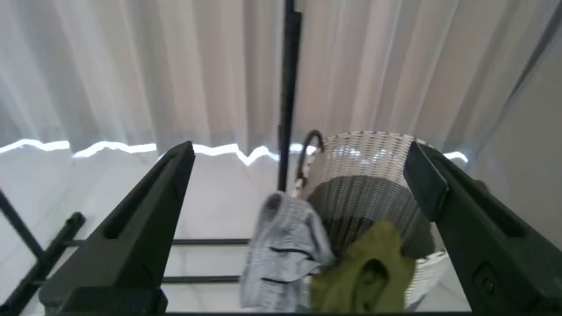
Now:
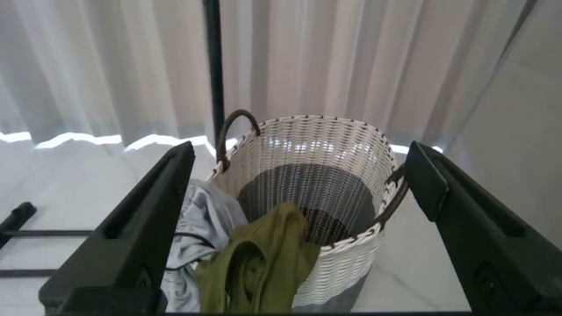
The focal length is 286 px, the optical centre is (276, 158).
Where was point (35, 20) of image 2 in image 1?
[80, 35]
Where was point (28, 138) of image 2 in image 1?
[67, 147]
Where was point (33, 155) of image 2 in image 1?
[72, 164]
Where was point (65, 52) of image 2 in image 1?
[106, 65]
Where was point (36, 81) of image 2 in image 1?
[75, 92]
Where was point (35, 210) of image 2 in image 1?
[84, 220]
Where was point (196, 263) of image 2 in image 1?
[309, 277]
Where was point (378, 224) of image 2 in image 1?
hidden
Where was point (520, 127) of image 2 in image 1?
[550, 137]
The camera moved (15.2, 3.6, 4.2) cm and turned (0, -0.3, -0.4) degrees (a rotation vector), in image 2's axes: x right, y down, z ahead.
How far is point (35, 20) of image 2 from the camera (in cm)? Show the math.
Same point in image 1: (80, 35)
Lens distortion: small
Corrected for the turn = (80, 35) rotated by (0, 0.3, 0.4) degrees = (83, 34)
Shift in x = 83 − 35 = 48 px
Pixels from centre = 83 − 276 = -193 px
Depth = (focal length × move right − pixels from centre × move ahead) ÷ shift = (286 × 15.2 − (-193) × 4.2) ÷ 48 = (4347.2 − (-810.6)) ÷ 48 = 5157.8 ÷ 48 = 107.5 cm
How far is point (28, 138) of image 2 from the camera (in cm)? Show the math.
Same point in image 1: (67, 147)
Lens distortion: small
Corrected for the turn = (67, 147) rotated by (0, 0.3, 0.4) degrees = (69, 146)
Shift in x = 69 − 28 = 41 px
Pixels from centre = 69 − 276 = -207 px
Depth = (focal length × move right − pixels from centre × move ahead) ÷ shift = (286 × 15.2 − (-207) × 4.2) ÷ 41 = (4347.2 − (-869.4)) ÷ 41 = 5216.6 ÷ 41 = 127.2 cm
